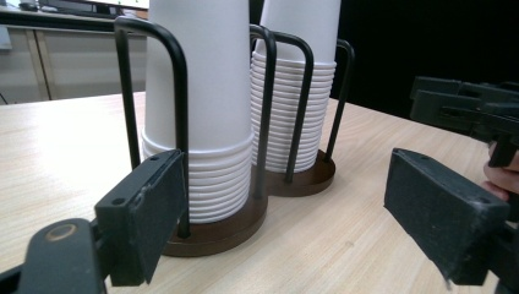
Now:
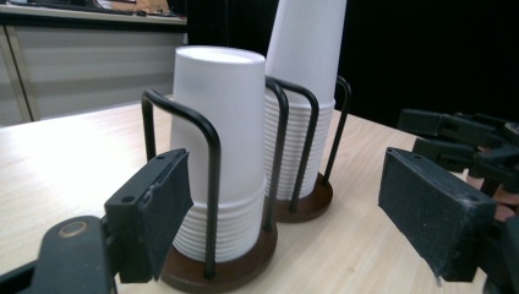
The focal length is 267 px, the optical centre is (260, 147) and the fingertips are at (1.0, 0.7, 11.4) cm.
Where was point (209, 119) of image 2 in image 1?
[179, 41]
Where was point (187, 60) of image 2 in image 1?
out of view
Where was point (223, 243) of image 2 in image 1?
[198, 199]
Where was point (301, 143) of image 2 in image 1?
[297, 106]
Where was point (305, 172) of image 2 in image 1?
[300, 140]
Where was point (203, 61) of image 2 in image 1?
out of view
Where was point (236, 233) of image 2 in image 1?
[215, 189]
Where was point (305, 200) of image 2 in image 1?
[303, 174]
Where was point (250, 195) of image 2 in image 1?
[232, 144]
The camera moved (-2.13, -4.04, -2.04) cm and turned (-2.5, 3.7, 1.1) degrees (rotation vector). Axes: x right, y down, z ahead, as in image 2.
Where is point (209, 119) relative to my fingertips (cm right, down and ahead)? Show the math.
In image 1: (179, 41)
Lens distortion: small
Corrected for the turn = (179, 41) rotated by (2.5, -3.7, -1.1) degrees = (156, 26)
Disparity in y = 26 − 119 = -93 px
Pixels from centre = 26 − 147 = -121 px
Depth = (focal length × move down − pixels from centre × move ahead) / disparity = (267 × (-4.04) − (-121) × (-2.04)) / (-93) = (-1078.68 − 246.84) / (-93) = -1325.52 / (-93) = 14.3 cm
Right of the camera = (x − centre x) × depth / focal length = (209 − 260) × 14.3 / 267 = -2.7 cm
Down from the camera = (y − centre y) × depth / focal length = (119 − 147) × 14.3 / 267 = -1.5 cm
From the fingertips = (right, down, depth) − fingertips = (-2.7, -1.5, 14.3) − (1.0, 0.7, 11.4) = (-3.7, -2.2, 2.9) cm
Between the fingers? no
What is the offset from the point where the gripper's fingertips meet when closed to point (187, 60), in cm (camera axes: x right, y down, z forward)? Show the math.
In image 1: out of view, so can't triangulate
Depth ≈ 14.3 cm
Right of the camera = (x − centre x) × depth / focal length = (187 − 260) × 14.3 / 267 = -3.9 cm
Down from the camera = (y − centre y) × depth / focal length = (60 − 147) × 14.3 / 267 = -4.7 cm
From the fingertips = (right, down, depth) − fingertips = (-3.9, -4.7, 14.3) − (1.0, 0.7, 11.4) = (-4.9, -5.4, 2.9) cm
Between the fingers? no
